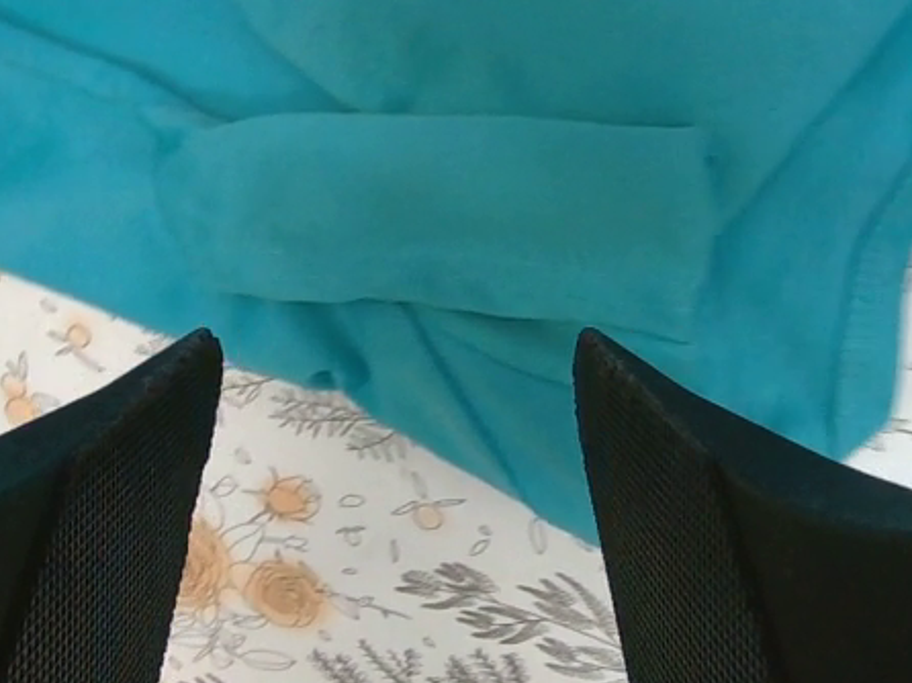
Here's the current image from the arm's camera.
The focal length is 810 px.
Input: Report the distance the teal cloth at pixel 393,66 lies ahead of the fingertips along the gripper's heading.
Output: 3.6 inches.
